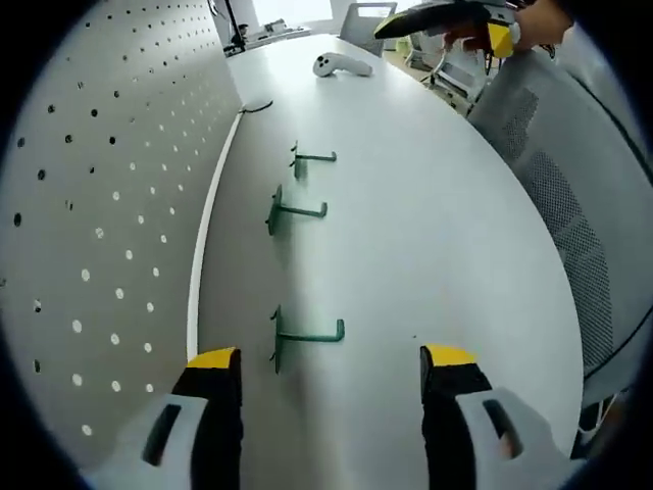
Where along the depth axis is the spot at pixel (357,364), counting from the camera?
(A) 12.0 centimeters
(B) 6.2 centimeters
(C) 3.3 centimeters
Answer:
(A)
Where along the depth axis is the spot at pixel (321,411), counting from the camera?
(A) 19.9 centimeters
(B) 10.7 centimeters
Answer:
(B)
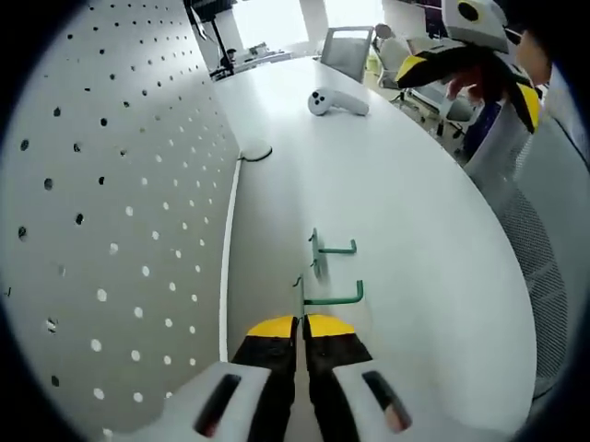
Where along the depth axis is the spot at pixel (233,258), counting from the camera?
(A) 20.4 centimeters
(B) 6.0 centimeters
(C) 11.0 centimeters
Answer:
(A)
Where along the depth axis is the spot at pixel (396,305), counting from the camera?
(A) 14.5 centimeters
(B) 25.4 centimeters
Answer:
(A)
